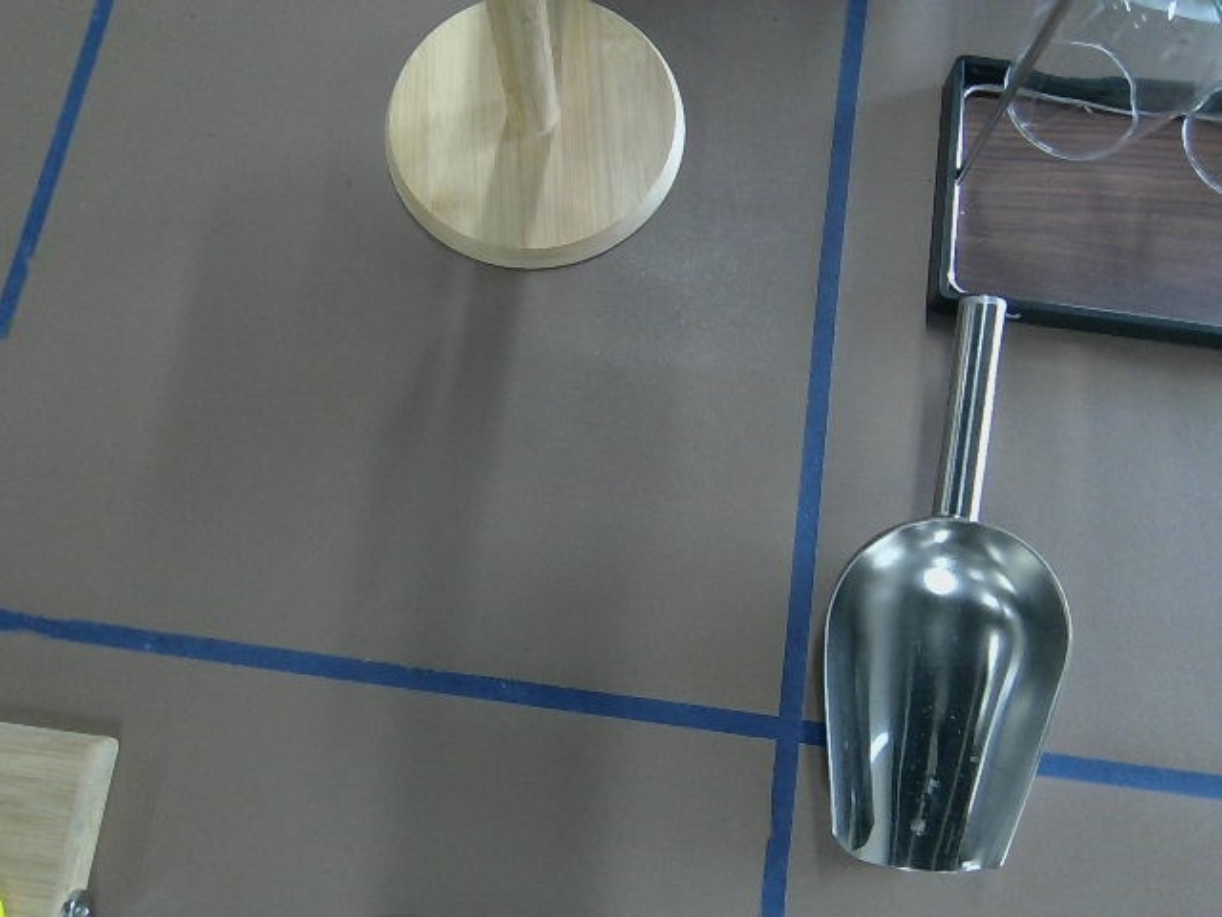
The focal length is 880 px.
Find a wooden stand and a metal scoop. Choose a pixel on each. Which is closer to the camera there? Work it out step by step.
Wooden stand: pixel (537, 113), depth ≈ 42.6 cm
Metal scoop: pixel (948, 619), depth ≈ 36.0 cm
Comparison: 36.0 < 42.6
Answer: metal scoop
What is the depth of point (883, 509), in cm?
40.7
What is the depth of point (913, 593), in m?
0.363
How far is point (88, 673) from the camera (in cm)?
39.6
